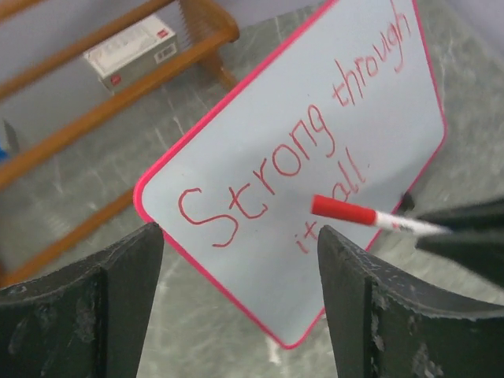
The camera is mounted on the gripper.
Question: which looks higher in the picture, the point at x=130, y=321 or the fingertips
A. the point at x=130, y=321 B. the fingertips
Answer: B

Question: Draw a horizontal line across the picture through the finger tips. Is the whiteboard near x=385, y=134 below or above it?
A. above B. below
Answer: A

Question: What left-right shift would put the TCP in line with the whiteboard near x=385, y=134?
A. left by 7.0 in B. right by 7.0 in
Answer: B

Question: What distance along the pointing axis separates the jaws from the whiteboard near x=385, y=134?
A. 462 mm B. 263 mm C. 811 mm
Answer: B

